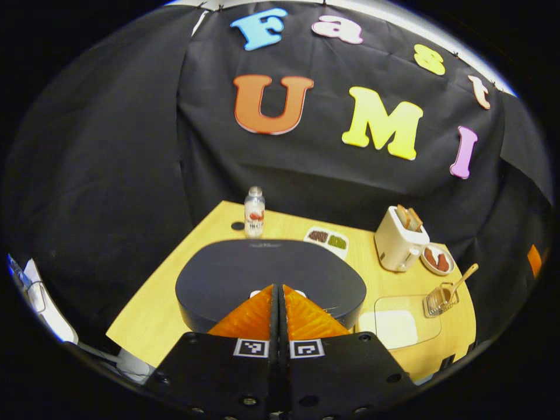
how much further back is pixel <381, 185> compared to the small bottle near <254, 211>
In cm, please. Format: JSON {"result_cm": 21.6}
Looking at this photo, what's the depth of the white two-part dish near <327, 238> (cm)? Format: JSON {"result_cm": 60.9}
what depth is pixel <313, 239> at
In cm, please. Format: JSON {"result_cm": 60.0}
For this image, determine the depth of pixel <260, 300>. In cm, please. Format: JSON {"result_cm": 11.6}
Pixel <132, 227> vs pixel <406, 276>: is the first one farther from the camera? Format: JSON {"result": true}
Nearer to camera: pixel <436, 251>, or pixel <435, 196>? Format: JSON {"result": "pixel <436, 251>"}
